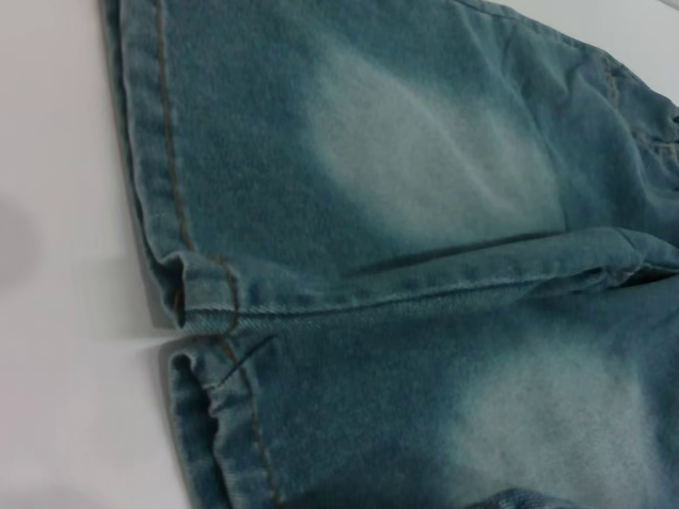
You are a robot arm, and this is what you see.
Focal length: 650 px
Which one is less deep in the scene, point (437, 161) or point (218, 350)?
point (218, 350)
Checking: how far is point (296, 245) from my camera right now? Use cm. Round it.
23
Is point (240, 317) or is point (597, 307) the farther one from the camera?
point (597, 307)
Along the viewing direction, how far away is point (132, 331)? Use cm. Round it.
19
